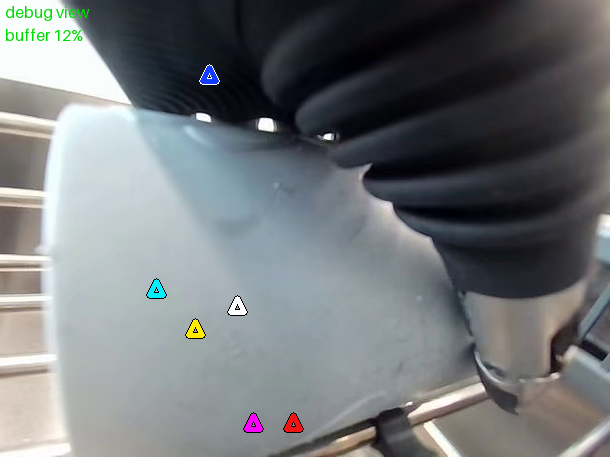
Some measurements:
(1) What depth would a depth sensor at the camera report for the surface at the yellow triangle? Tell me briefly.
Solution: Estimated at 6.3 cm.
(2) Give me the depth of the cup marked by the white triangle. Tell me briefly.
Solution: I'd estimate 6.6 cm.
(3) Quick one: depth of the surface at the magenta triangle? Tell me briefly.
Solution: Depth: 6.9 cm.
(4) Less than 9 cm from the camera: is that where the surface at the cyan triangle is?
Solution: yes
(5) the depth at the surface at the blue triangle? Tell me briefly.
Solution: 6.5 cm from the camera.
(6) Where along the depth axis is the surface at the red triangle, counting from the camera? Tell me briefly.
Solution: The depth is 7.3 cm.
